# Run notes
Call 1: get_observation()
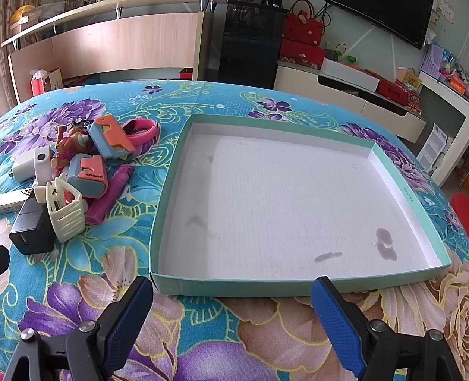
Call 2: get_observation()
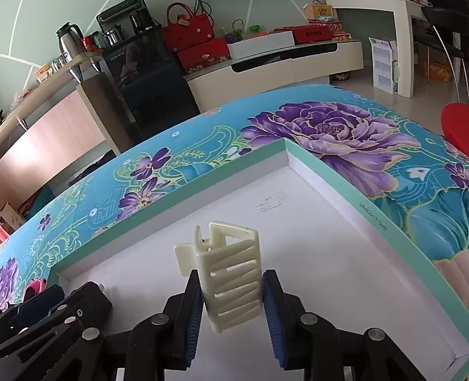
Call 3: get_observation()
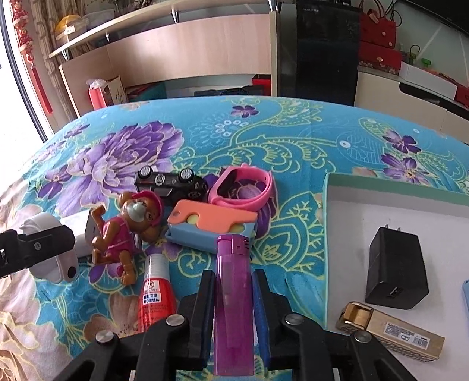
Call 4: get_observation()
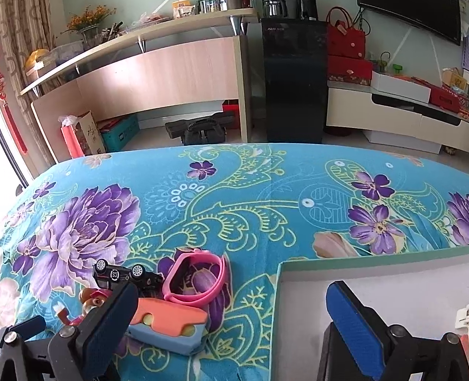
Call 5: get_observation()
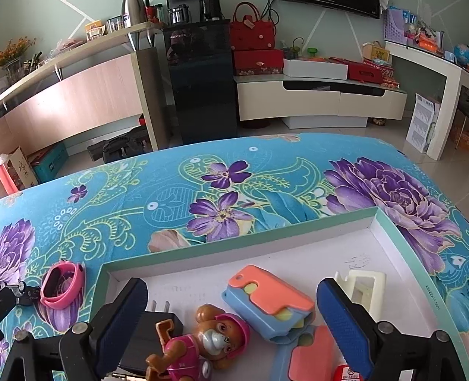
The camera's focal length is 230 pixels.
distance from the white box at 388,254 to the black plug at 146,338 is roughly 23.7 centimetres
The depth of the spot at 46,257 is 22.1 centimetres.
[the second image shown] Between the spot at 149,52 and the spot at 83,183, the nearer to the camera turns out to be the spot at 83,183.
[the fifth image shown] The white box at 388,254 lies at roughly 19.2 centimetres from the camera.
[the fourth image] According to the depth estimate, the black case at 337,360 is 10.6 centimetres from the camera.
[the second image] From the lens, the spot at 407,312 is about 9.4 centimetres away.
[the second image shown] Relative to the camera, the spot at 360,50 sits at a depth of 129.0 centimetres.
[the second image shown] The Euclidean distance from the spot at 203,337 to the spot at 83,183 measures 36.2 centimetres.
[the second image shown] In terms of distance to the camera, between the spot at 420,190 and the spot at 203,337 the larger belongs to the spot at 420,190.
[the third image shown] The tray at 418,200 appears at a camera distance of 17.4 centimetres.
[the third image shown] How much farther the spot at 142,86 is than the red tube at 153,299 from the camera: 134.2 centimetres.
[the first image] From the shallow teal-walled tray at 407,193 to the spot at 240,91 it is 36.3 centimetres.
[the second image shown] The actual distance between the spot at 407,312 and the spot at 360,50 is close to 185.6 centimetres.
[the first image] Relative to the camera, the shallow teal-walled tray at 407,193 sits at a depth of 24.0 centimetres.
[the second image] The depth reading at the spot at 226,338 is 12.0 centimetres.
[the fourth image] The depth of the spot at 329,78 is 116.0 centimetres.
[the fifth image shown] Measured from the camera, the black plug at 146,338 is 12.8 centimetres away.
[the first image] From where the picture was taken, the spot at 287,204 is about 22.5 centimetres away.
